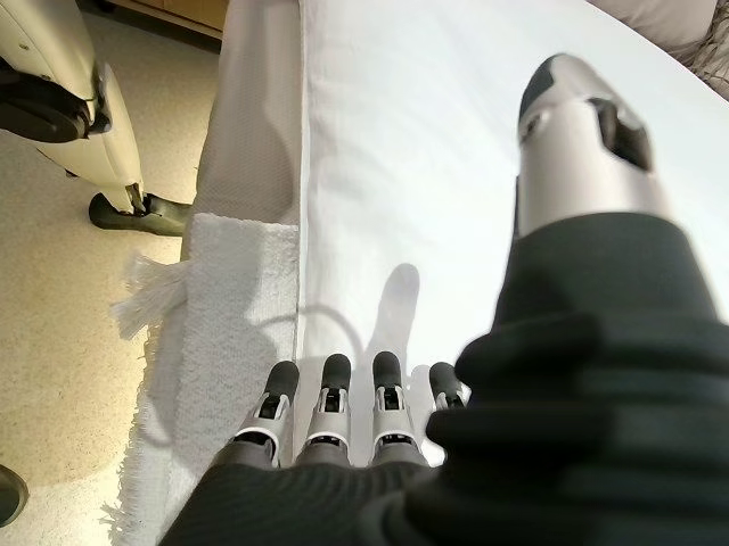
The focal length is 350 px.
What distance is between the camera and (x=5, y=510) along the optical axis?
391 millimetres

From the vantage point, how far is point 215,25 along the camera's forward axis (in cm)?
79.8

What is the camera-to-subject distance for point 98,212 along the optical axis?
576mm

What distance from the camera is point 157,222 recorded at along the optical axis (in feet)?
1.963

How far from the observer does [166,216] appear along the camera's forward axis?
23.67 inches

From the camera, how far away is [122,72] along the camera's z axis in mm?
697

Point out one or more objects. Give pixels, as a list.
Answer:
- white fringed cloth (218, 330)
